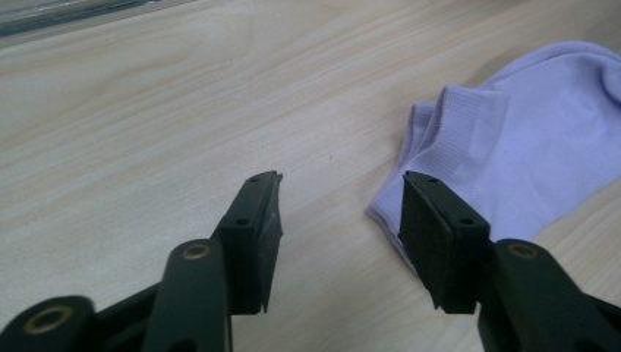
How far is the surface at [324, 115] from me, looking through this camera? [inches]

That's 6.5 in.

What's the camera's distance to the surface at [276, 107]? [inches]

6.4 in, roughly.

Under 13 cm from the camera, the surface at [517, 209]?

No.

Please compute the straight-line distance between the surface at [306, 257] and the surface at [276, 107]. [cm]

Approximately 7.6 cm.

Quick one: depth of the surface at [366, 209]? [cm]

Maybe 15.3 cm.

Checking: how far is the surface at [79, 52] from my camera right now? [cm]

Roughly 14.9 cm.

